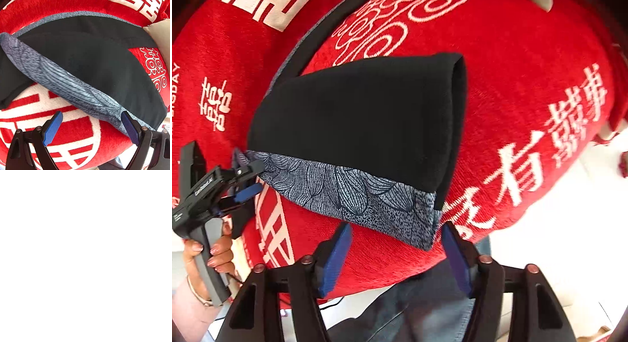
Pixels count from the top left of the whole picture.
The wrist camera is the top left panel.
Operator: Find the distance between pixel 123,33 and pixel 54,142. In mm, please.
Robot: roughly 330 millimeters
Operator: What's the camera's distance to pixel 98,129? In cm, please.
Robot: roughly 14 centimeters
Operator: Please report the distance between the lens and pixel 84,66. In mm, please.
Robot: roughly 132 millimeters
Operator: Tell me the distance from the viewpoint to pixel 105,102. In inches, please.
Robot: roughly 5 inches
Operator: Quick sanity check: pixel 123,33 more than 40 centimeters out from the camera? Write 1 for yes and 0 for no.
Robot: 0
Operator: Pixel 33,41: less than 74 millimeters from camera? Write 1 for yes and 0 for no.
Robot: 0
